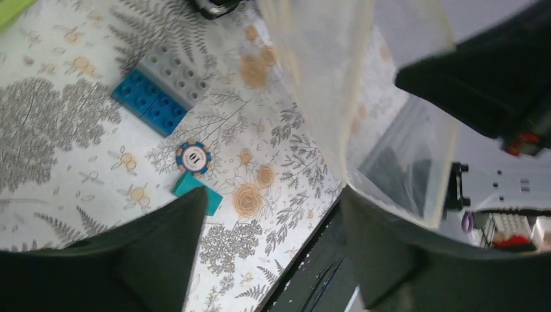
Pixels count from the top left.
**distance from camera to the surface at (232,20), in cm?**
Approx. 36.7 cm.

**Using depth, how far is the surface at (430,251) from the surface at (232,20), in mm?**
Approx. 375 mm.

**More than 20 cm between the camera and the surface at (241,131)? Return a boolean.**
True

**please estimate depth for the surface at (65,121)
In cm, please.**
Approx. 24.4 cm.

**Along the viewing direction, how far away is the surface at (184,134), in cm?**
Approx. 30.9 cm.

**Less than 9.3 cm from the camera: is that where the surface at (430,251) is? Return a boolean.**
True

